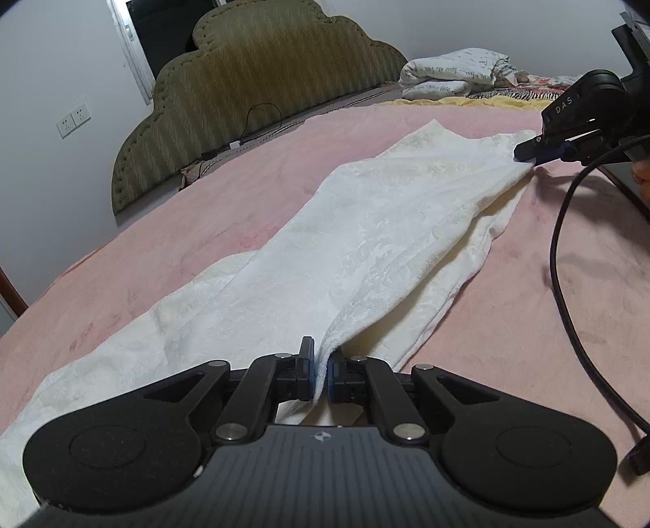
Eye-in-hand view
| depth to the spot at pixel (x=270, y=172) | 546 mm |
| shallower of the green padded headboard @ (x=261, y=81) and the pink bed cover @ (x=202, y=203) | the pink bed cover |
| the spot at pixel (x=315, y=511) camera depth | 41 mm |
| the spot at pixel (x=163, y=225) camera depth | 524 mm |
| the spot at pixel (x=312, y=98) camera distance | 1604 mm |
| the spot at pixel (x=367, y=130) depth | 565 mm |
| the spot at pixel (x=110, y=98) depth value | 1020 mm |
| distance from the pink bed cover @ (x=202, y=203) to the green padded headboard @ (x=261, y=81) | 1235 mm |
